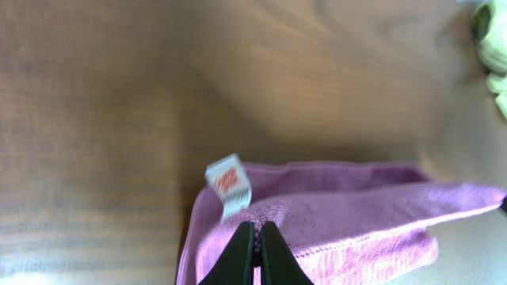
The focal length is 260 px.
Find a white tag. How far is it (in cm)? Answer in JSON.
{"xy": [226, 174], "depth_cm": 17.8}
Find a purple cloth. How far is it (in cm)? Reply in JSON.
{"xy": [351, 210], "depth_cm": 20.5}
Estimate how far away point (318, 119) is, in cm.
24.4
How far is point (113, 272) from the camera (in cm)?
15.5
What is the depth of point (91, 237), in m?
0.150
